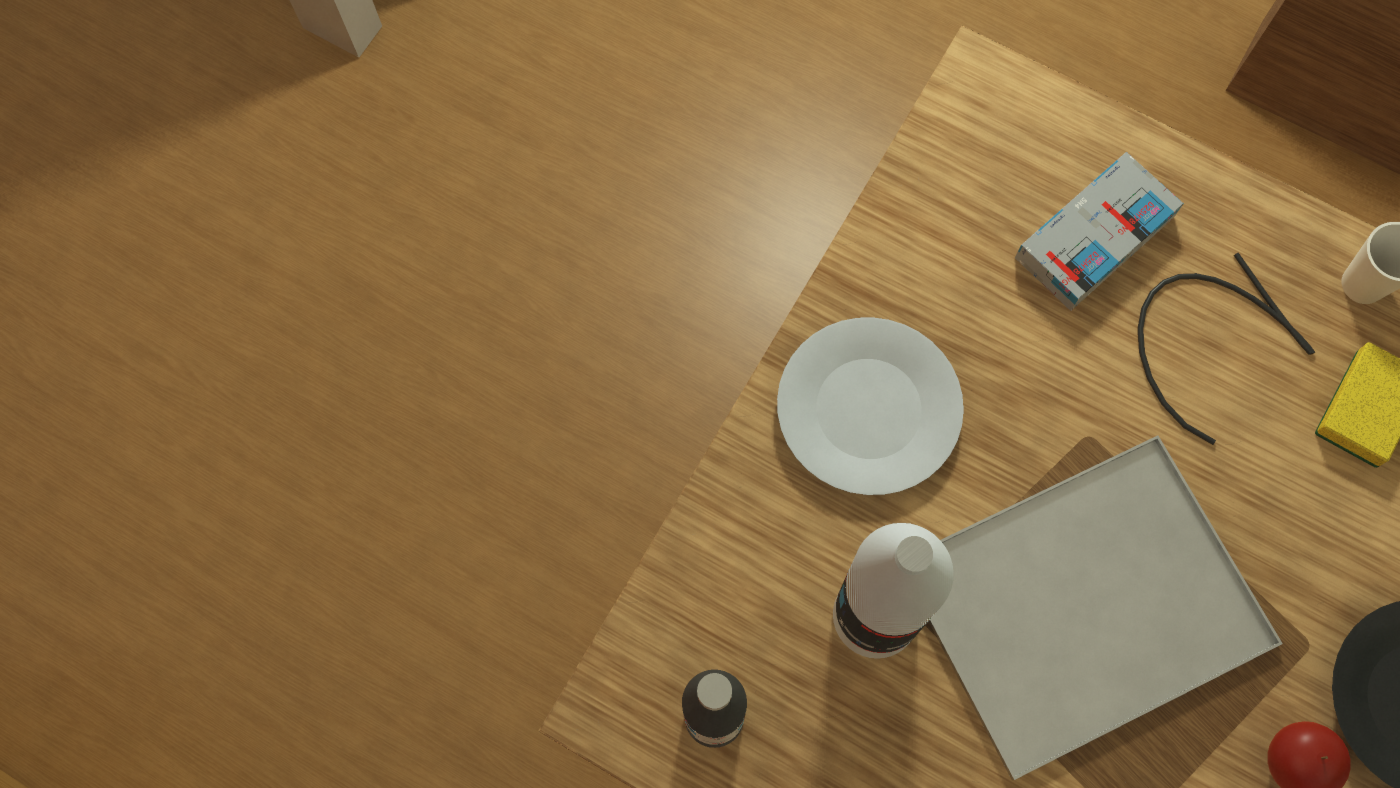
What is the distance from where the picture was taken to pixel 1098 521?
1548mm

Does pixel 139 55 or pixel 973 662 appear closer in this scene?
pixel 973 662

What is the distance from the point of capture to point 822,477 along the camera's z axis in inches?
61.01

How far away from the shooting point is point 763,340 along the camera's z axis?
2.625 metres

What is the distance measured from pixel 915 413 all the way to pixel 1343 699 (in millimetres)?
510

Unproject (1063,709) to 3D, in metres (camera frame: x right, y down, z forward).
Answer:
(0.365, 0.317, 1.489)

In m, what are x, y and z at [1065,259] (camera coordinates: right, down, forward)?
(0.395, -0.145, 1.603)

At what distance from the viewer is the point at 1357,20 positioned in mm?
2430

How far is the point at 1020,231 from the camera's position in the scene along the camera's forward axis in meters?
1.653

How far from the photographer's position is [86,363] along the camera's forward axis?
8.602ft

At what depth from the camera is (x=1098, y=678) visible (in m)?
1.498

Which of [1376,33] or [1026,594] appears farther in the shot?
[1376,33]

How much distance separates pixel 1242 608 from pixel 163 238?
78.52 inches

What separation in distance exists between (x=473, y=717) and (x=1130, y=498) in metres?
1.271

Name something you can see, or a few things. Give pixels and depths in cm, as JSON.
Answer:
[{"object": "bottle", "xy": [714, 708], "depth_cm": 126.9}, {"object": "box", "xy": [1098, 231], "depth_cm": 161.3}]

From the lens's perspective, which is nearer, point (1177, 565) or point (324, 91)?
point (1177, 565)

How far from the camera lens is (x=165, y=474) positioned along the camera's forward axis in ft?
8.394

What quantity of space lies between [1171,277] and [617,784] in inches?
49.56
